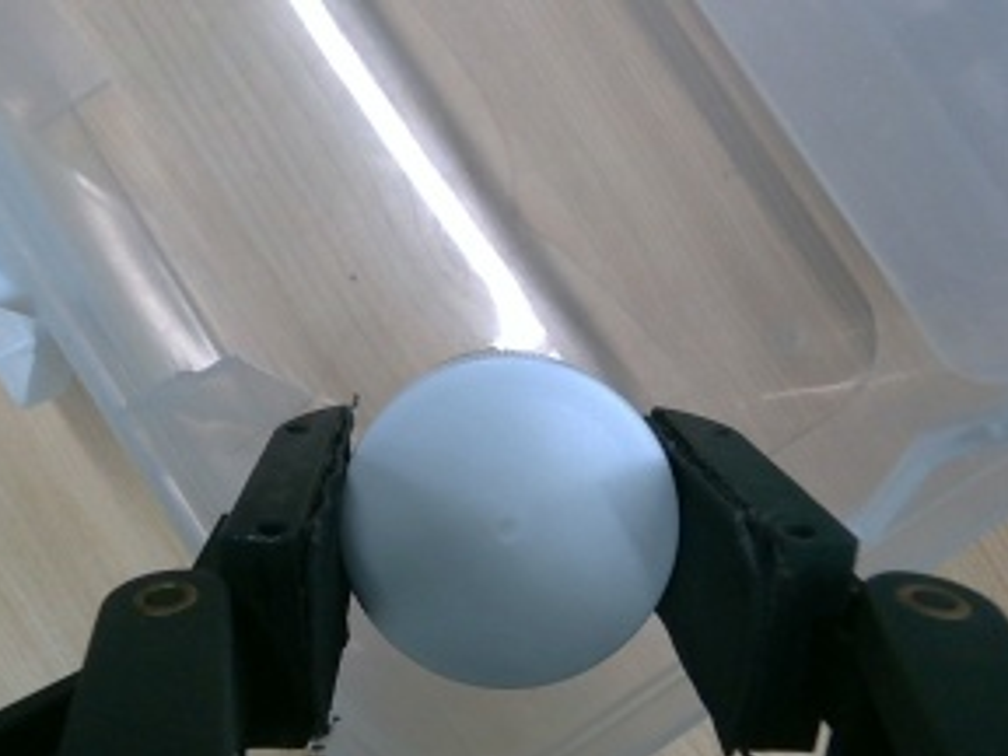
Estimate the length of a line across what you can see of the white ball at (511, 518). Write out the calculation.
Physical size ≈ 3.9 cm
Opposite edges: (511, 351), (511, 687)
Apparent size = 687 − 351 = 336 px
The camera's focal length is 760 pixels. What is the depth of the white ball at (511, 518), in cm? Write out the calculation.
Distance = focal length × physical size / apparent size = 760 × 3.9 / 336 = 8.8 cm
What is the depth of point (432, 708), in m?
0.232
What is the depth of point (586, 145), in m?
0.239
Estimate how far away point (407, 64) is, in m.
0.241
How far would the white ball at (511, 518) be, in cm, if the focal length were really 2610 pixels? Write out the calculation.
Distance = focal length × physical size / apparent size = 2610 × 3.9 / 336 = 30.3 cm
